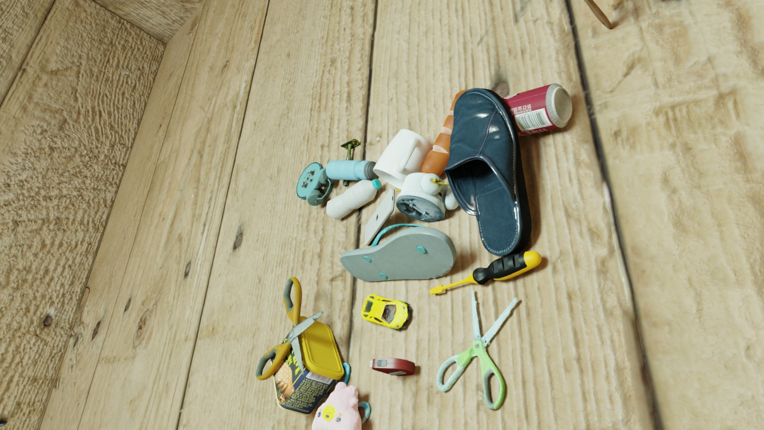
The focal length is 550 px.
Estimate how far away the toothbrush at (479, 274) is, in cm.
78.1
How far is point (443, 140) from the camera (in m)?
0.92
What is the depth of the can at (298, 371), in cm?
96.0
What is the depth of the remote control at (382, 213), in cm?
97.6
